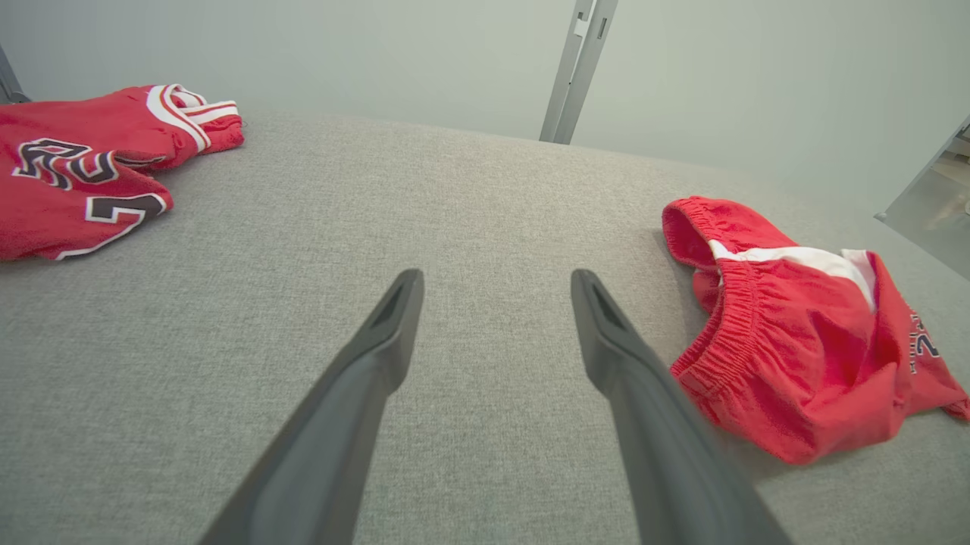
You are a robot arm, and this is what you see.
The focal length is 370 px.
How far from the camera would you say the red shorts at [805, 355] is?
Roughly 0.178 m
